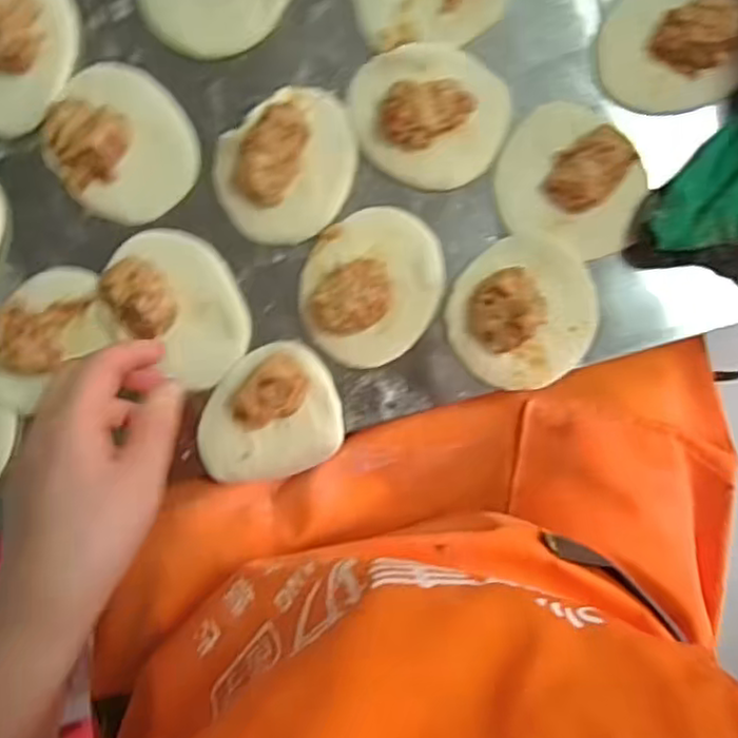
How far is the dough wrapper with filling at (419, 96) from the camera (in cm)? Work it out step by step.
Edges: (349, 112), (512, 112)
Physical span ≈ 9.7 cm
Apparent span = 512 - 349 = 163 px
Focal length ≈ 720 px
Depth = focal length · physical span / apparent span = 720 · 9.7 / 163 = 42.8 cm
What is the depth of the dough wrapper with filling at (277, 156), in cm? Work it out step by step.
Edges: (286, 86), (286, 245)
Physical span ≈ 9.6 cm
Apparent span = 245 - 86 = 159 px
Depth = focal length · physical span / apparent span = 720 · 9.6 / 159 = 43.5 cm
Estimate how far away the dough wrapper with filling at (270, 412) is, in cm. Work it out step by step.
Edges: (197, 426), (344, 426)
Physical span ≈ 9.0 cm
Apparent span = 344 - 197 = 147 px
Depth = focal length · physical span / apparent span = 720 · 9.0 / 147 = 44.1 cm
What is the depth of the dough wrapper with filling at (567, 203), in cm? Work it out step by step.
Edges: (502, 149), (637, 208)
Physical span ≈ 8.8 cm
Apparent span = √((637 - 502)² + (208 - 149)²) = 147 px
Depth = focal length · physical span / apparent span = 720 · 8.8 / 147 = 43.1 cm
